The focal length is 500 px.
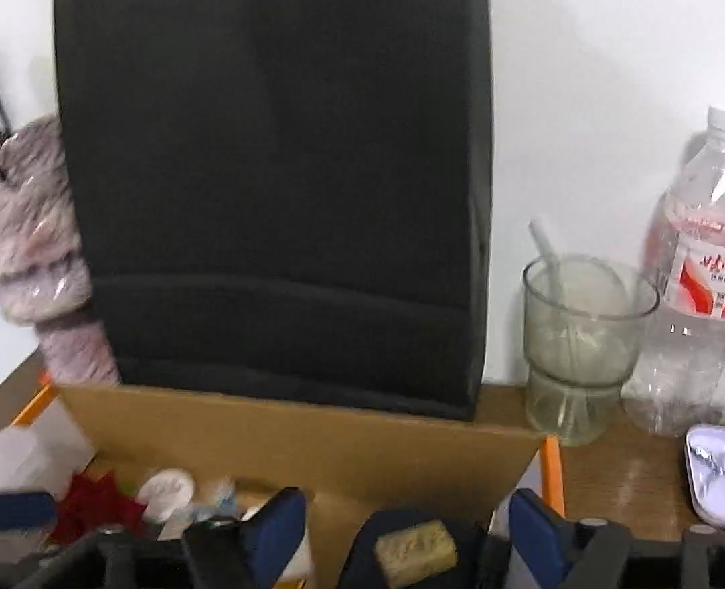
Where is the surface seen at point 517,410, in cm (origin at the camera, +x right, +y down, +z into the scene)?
(11.1, 8.2, 33.8)

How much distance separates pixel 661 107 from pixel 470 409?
0.219 meters

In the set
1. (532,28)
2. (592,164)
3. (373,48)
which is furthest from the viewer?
(592,164)

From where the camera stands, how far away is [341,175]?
22.0 centimetres

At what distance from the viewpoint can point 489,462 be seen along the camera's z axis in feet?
0.772

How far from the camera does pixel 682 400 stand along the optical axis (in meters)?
0.295

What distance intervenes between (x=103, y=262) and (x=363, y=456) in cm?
20.6

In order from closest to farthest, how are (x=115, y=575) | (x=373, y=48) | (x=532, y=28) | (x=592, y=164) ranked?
(x=115, y=575) < (x=373, y=48) < (x=532, y=28) < (x=592, y=164)

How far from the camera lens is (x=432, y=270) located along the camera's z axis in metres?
0.221

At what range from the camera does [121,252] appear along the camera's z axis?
286 mm

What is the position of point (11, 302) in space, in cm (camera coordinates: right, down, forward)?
(-27.5, -0.6, 31.9)

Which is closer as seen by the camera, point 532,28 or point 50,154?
point 532,28

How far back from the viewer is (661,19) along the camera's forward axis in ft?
0.731

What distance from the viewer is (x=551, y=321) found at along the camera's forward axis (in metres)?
0.266

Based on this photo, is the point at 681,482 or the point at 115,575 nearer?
the point at 115,575

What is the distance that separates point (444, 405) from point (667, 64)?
244mm

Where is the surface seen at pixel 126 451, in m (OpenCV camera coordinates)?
(-0.168, 0.103, 0.309)

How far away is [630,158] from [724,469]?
0.693 feet

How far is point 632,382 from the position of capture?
12.14 inches

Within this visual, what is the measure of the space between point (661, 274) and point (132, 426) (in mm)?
348

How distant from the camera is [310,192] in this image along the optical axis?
23.1 centimetres

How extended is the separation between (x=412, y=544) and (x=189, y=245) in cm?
19.8

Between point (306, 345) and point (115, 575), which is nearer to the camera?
point (115, 575)
